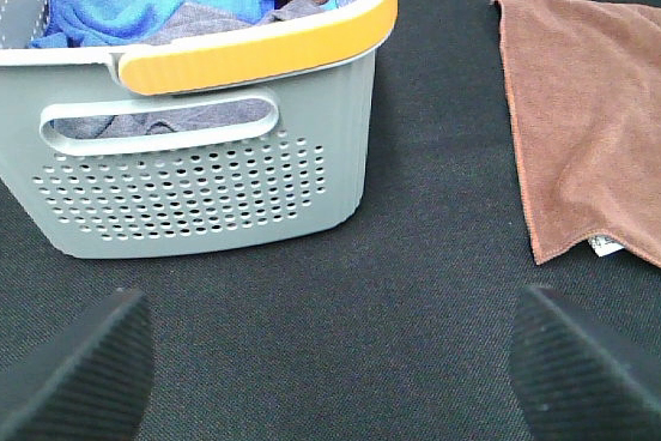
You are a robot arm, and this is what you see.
| the blue cloth located at (84, 16) vs the small white tag closer to fingers | The small white tag |
